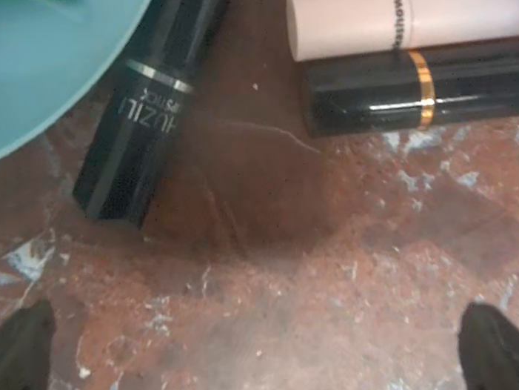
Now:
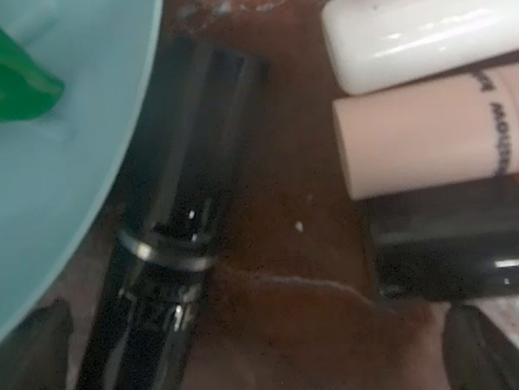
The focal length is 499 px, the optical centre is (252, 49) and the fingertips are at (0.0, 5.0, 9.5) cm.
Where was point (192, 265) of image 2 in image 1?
[178, 87]
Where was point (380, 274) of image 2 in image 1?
[313, 111]
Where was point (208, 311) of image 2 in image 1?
[183, 140]
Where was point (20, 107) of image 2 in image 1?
out of view
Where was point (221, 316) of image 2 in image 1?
[191, 148]
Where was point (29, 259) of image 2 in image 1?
[41, 102]
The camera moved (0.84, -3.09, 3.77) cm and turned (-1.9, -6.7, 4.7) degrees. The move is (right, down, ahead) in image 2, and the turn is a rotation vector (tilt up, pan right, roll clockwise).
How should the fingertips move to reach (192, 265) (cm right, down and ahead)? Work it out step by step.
Same point in image 1: (178, 87)
Lens distortion: small
With the camera's turn undone = (178, 87) rotated by (1.9, 6.7, -4.7) degrees = (240, 74)
Disparity in y = 74 - 265 = -191 px
Pixels from centre = 74 - 49 = 25 px
Depth = (focal length · move down - pixels from centre · move ahead) / disparity = (499 · (-3.09) - 25 · 3.77) / (-191) = (-1541.91 - 94.25) / (-191) = -1636.16 / (-191) = 8.6 cm
Right of the camera ≈ -1.0 cm
Down from the camera ≈ 3.5 cm
Offset = (right, down, depth) - fingertips = (-1.0, 3.5, 8.6) - (0.0, 5.0, 9.5) = (-1.0, -1.5, -0.9) cm
Is that point where the fingertips would close? no
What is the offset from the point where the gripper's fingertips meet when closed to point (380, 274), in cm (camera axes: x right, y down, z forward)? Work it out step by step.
Same point in image 1: (313, 111)
Lens distortion: small
With the camera's turn undone = (313, 111) rotated by (1.9, 6.7, -4.7) degrees = (377, 88)
Disparity in y = 88 - 274 = -186 px
Pixels from centre = 88 - 49 = 39 px
Depth = (focal length · move down - pixels from centre · move ahead) / disparity = (499 · (-3.09) - 39 · 3.77) / (-186) = (-1541.91 - 147.03) / (-186) = -1688.94 / (-186) = 9.1 cm
Right of the camera ≈ 2.3 cm
Down from the camera ≈ 3.8 cm
Offset = (right, down, depth) - fingertips = (2.3, 3.8, 9.1) - (0.0, 5.0, 9.5) = (2.3, -1.2, -0.4) cm
Is that point where the fingertips would close? maybe
